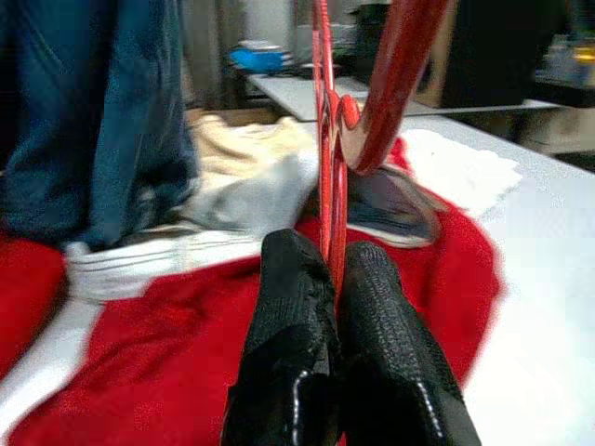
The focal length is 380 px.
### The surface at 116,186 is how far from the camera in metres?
About 0.259 m

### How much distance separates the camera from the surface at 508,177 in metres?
About 0.500 m

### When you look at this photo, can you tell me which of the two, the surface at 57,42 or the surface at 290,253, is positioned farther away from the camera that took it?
The surface at 57,42

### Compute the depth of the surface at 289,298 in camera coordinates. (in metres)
About 0.064 m

